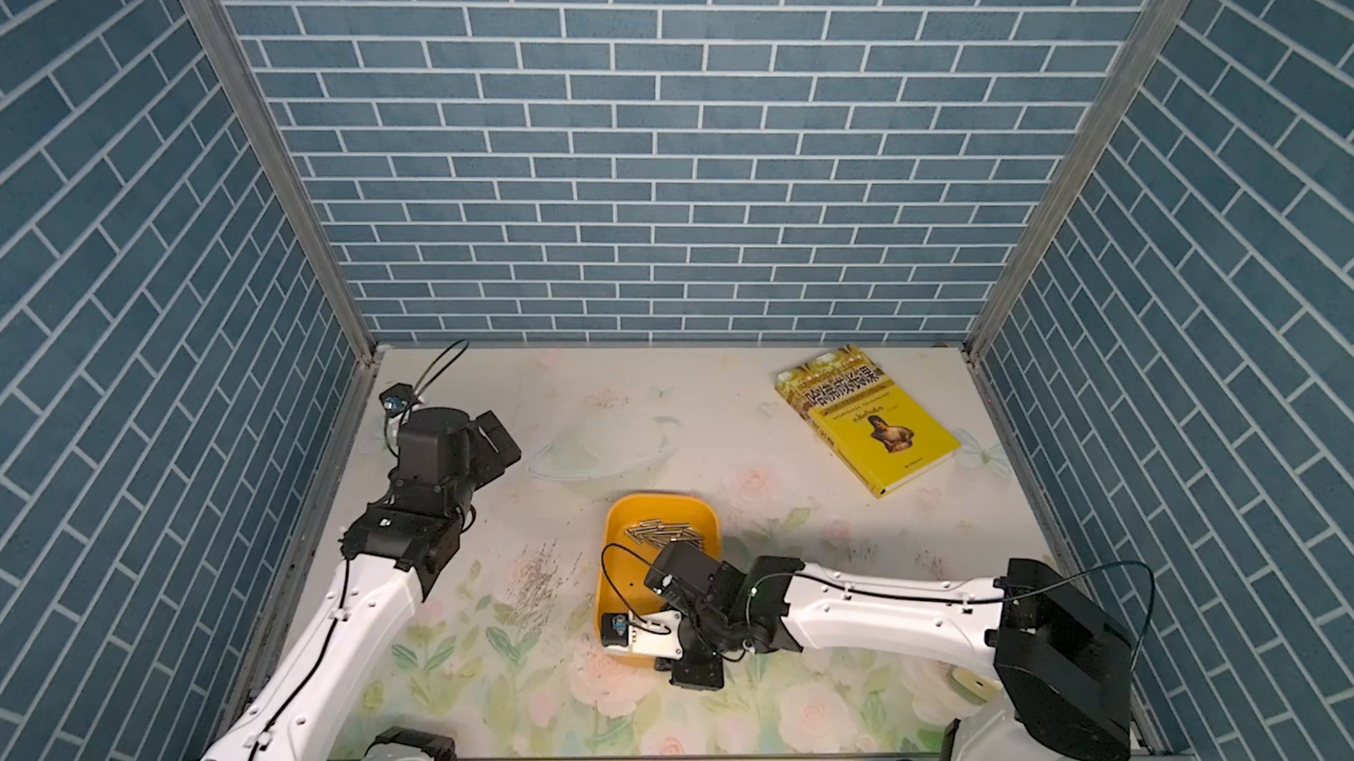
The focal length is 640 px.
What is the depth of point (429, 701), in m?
0.827
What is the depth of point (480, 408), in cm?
114.1
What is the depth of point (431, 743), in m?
0.665
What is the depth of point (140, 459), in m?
0.712
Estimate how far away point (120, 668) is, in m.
0.687
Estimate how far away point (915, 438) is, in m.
1.060
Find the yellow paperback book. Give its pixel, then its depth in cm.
(890, 442), 105.4 cm
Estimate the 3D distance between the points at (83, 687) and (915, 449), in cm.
109.7
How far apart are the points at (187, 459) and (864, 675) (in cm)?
89.8
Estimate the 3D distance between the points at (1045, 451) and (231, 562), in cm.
125.7
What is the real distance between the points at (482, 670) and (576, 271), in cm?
66.1
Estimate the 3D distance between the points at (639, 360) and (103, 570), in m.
0.811
